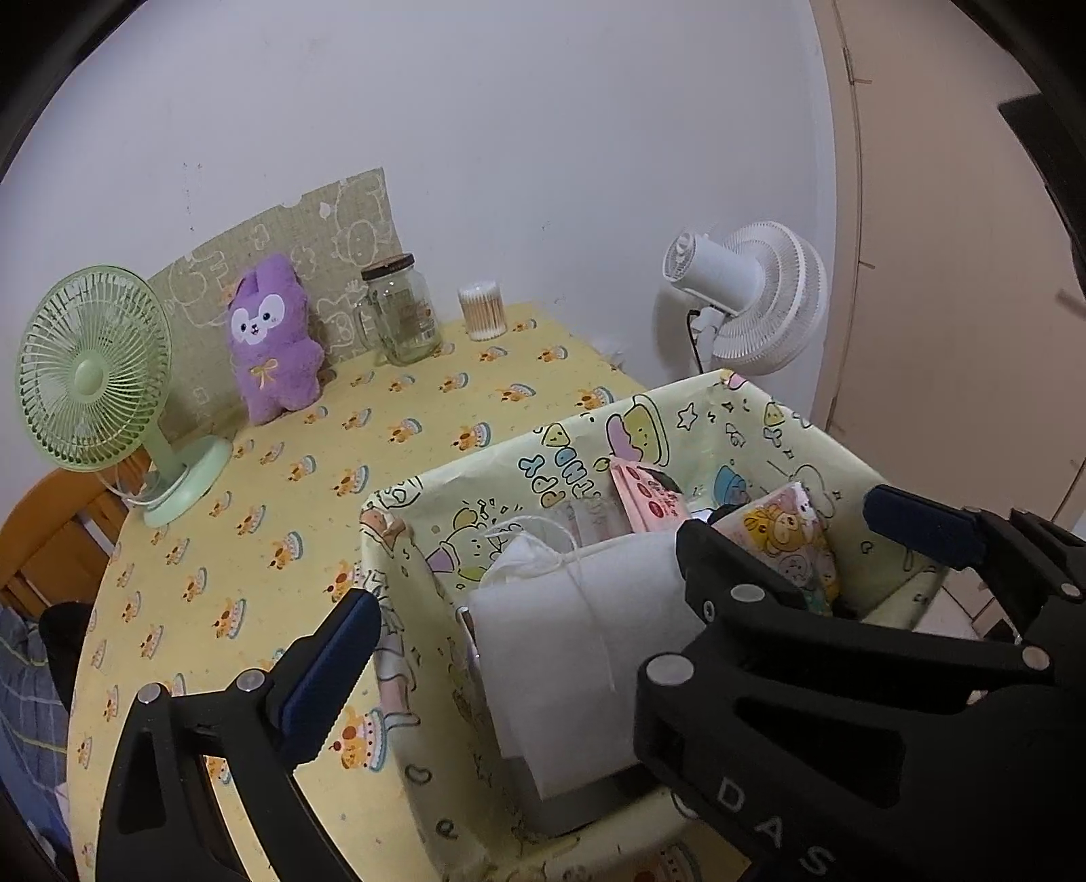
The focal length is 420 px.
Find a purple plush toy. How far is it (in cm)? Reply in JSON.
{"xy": [271, 338], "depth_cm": 43.5}
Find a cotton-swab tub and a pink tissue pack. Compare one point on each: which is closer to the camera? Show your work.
Cotton-swab tub: pixel (482, 312), depth ≈ 52.3 cm
Pink tissue pack: pixel (645, 495), depth ≈ 17.5 cm
Compare the depths: 17.5 < 52.3
Closer to the camera: pink tissue pack
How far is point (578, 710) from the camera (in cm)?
9.9
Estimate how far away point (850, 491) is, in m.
0.14
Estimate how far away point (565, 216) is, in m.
0.60
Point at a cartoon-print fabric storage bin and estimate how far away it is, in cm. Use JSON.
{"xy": [516, 468], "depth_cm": 18.0}
